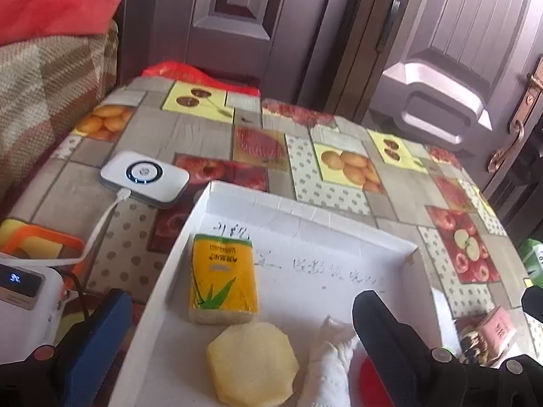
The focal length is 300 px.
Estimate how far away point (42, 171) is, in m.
0.295
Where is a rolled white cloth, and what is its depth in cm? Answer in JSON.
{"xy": [328, 371], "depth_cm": 18.4}
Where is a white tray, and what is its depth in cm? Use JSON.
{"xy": [313, 216], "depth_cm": 30.0}
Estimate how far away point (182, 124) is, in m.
0.424
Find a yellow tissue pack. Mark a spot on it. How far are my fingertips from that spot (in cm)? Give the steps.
Where the fingertips would meet: at (241, 294), depth ≈ 13.1 cm
Yellow tissue pack: at (223, 280), depth ≈ 22.4 cm
Ahead = object depth − fingertip depth = 22.4 − 13.1 = 9.3 cm
Right of the fingertips ≈ -1.4 cm
Down from the fingertips ≈ 1.4 cm
Total distance = √(ahead² + right² + down²) = √(9.3² + (-1.4)² + 1.4²) = 9.5 cm
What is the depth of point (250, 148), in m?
0.421
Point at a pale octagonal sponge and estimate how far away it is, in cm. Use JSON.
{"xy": [252, 366], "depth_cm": 18.5}
